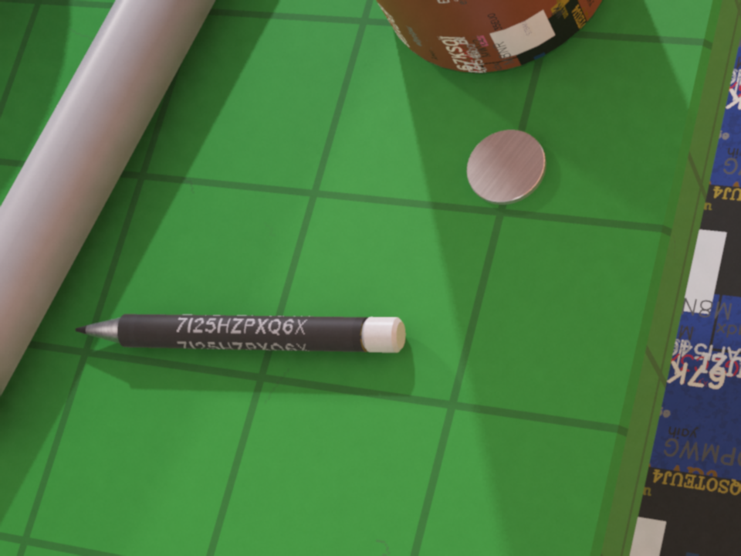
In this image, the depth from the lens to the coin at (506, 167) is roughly 51 centimeters.
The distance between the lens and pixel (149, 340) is 52 centimeters.
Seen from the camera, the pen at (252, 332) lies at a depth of 51 centimeters.
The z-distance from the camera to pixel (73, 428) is 52 centimeters.
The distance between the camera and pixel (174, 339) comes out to 51 centimeters.
